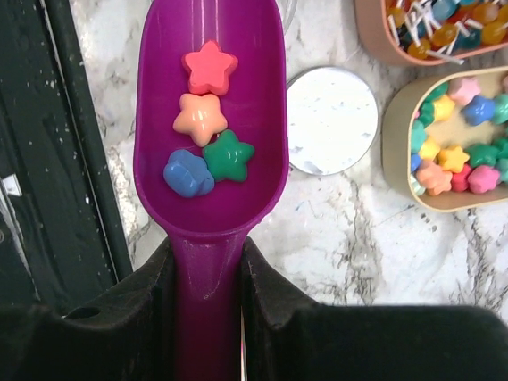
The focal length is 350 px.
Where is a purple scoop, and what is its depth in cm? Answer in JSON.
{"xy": [192, 12], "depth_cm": 15.2}
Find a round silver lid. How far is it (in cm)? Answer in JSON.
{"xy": [333, 107], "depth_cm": 26.6}
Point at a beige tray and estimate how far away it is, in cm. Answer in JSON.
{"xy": [453, 131], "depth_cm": 28.7}
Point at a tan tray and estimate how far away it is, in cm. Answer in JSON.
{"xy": [377, 38], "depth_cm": 23.5}
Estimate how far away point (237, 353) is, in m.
0.121
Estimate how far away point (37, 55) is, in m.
0.241
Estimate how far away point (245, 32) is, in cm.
15.1
